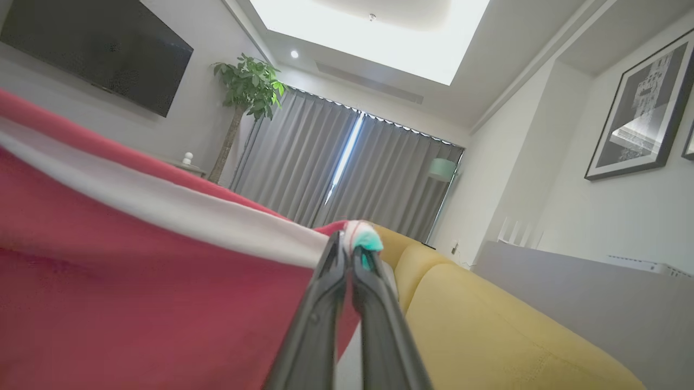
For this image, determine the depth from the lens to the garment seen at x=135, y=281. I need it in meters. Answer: 0.13 m
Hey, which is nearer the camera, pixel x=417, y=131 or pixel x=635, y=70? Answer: pixel x=635, y=70
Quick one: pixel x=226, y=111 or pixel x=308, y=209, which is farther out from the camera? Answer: pixel x=308, y=209
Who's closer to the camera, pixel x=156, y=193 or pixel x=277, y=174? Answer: pixel x=156, y=193
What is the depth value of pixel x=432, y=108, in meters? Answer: 3.45 m
